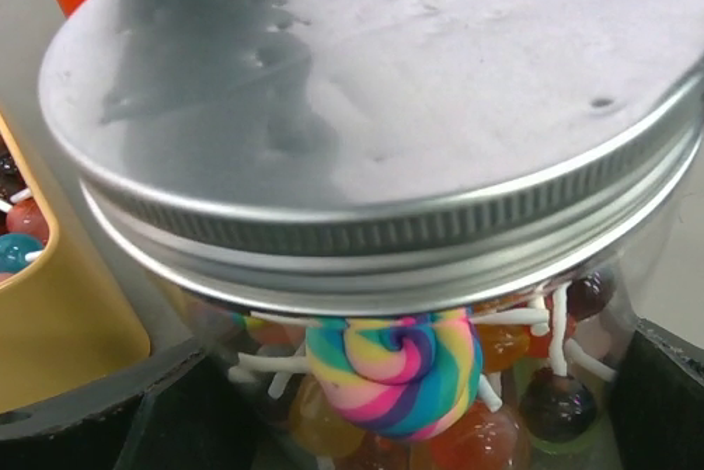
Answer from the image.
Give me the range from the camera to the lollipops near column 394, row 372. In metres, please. ~0.071 m
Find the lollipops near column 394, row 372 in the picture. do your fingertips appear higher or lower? higher
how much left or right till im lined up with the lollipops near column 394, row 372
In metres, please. 0.005 m to the left
